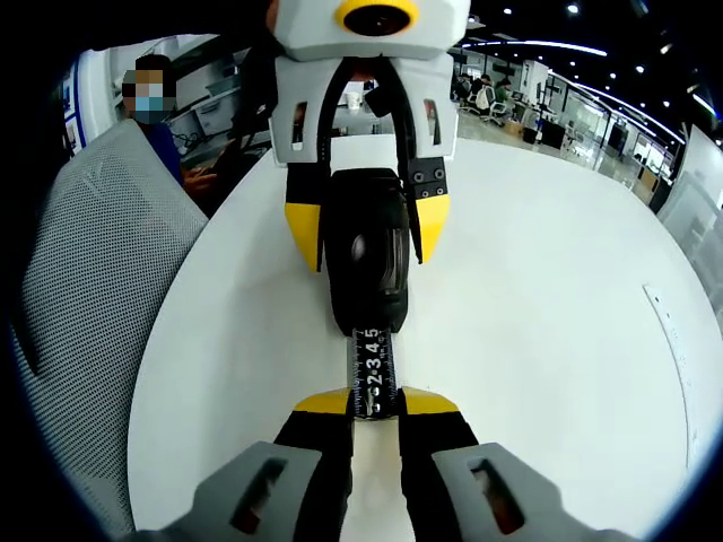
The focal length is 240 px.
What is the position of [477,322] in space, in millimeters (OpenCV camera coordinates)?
(75, 31, 156)

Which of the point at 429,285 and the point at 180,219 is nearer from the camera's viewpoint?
the point at 429,285

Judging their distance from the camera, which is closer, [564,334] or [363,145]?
[564,334]

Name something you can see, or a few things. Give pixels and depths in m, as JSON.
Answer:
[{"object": "barely drawn blade", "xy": [369, 366], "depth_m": 0.121}]

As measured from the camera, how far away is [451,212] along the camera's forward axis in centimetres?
24.4

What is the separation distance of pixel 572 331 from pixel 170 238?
16.73 inches

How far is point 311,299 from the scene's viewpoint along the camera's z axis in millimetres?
175

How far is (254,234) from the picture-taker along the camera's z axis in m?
0.232

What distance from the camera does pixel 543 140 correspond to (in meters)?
2.819

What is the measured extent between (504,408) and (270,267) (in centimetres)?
21.0

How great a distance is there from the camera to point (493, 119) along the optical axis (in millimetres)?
3327

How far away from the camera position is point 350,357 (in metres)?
0.144

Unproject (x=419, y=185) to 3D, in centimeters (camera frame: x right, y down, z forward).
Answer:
(2.7, -5.2, 12.4)

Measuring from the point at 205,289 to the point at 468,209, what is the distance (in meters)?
0.286

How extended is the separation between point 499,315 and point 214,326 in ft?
0.723

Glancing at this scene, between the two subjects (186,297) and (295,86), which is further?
(186,297)

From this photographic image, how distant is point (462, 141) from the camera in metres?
0.434

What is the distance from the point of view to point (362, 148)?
15.27 inches
